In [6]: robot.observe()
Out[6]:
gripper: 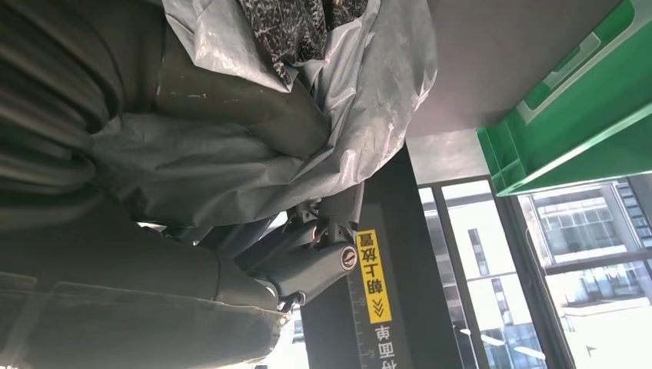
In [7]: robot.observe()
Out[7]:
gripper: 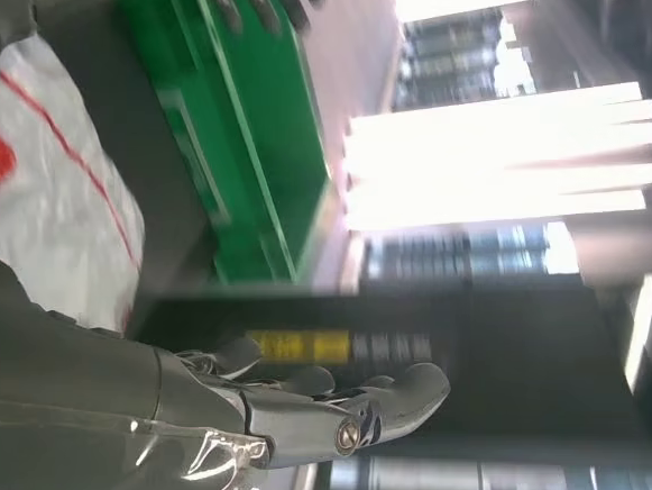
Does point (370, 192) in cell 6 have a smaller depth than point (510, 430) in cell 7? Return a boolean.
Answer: false
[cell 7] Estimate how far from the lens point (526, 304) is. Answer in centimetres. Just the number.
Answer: 35
